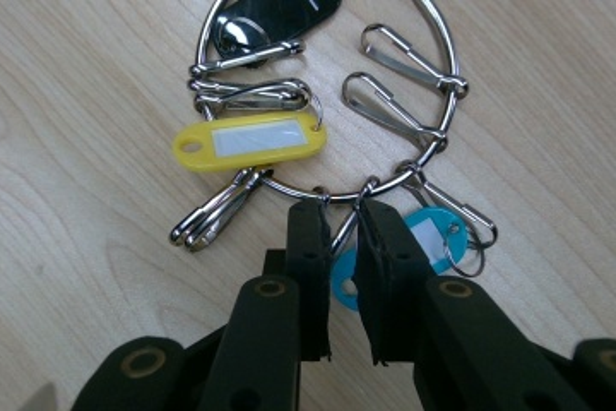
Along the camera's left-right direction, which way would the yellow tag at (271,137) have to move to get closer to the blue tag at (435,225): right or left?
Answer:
Right
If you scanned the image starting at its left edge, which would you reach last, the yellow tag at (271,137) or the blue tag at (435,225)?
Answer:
The blue tag
